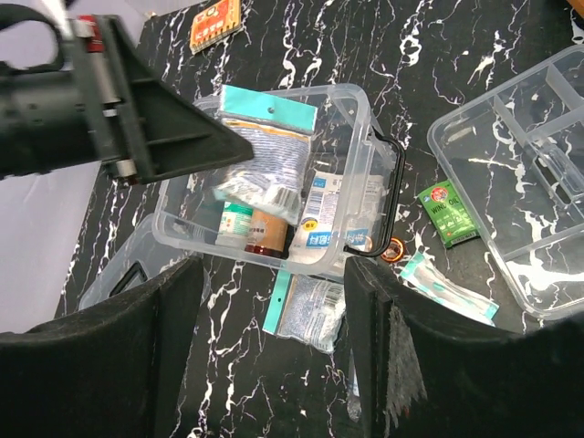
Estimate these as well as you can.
how long is the thing, the green box
Answer: 5.8 cm
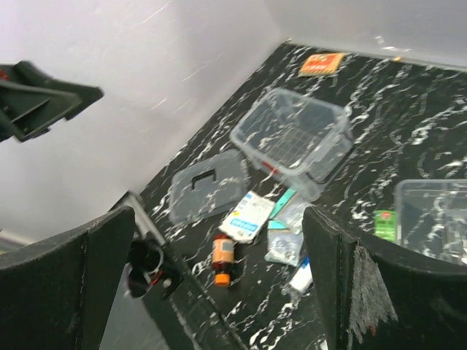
how long is the thing, the orange-capped bottle
Answer: 10.4 cm
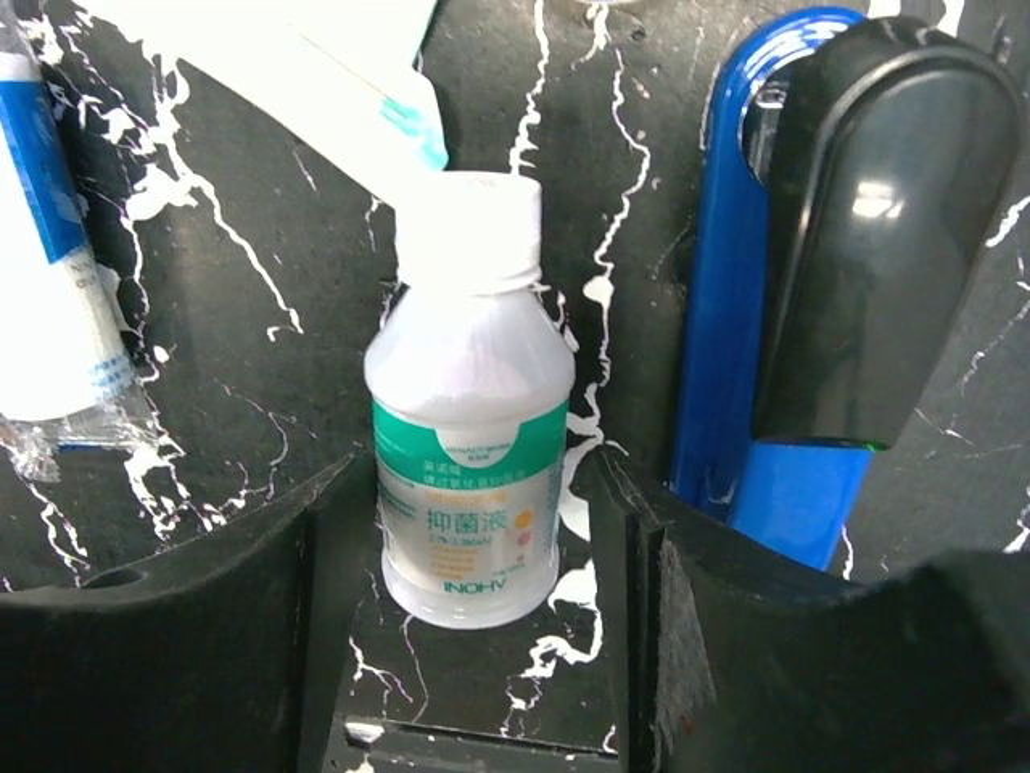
how long is the thing, the white bottle at (470, 369)
Answer: 10.0 cm
